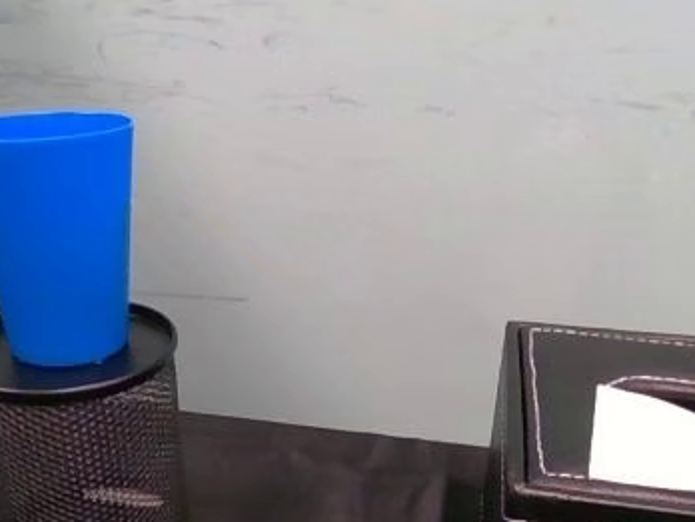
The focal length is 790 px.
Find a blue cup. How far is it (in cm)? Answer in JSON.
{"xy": [46, 177], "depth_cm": 24.6}
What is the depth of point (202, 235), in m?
0.73
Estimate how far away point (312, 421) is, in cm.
79.1
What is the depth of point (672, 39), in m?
0.57
